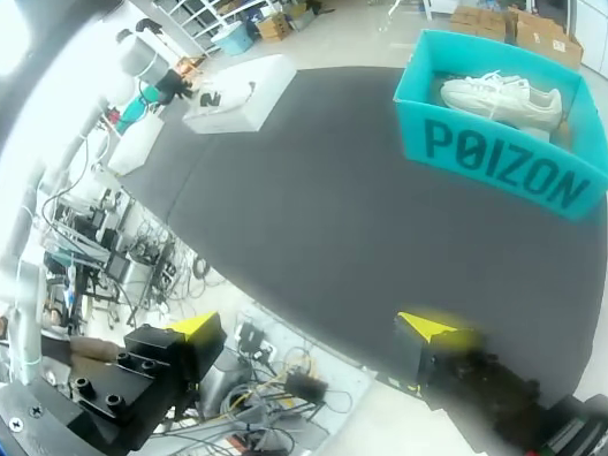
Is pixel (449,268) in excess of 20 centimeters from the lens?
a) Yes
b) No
a
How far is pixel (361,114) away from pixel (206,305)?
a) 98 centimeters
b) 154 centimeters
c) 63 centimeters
b
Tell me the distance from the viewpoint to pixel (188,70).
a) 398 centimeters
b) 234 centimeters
a
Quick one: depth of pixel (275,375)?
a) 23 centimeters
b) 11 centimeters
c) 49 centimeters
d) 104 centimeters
d
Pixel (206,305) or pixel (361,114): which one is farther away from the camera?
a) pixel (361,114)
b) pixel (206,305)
b
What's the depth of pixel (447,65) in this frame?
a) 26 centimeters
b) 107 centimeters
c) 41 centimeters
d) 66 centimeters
c
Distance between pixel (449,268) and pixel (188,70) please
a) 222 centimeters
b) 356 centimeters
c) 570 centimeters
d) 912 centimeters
c
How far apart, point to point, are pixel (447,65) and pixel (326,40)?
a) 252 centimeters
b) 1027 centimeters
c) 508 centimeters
a
